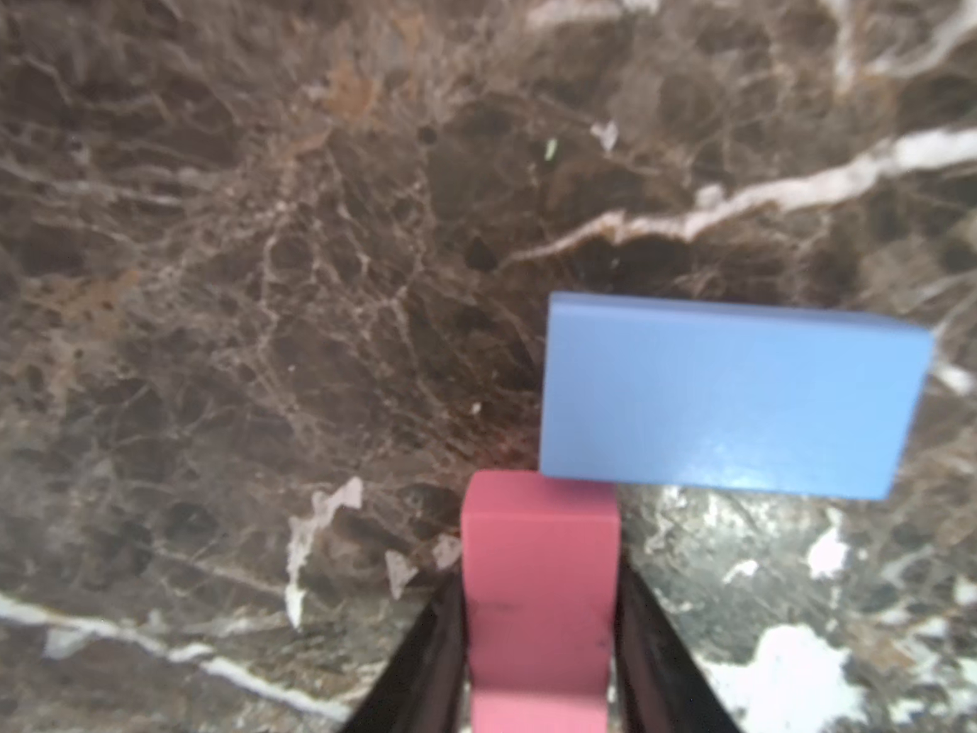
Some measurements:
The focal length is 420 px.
- To center the gripper's aim on the pink block at [539, 525], which vertical direction in the camera picture?
- up
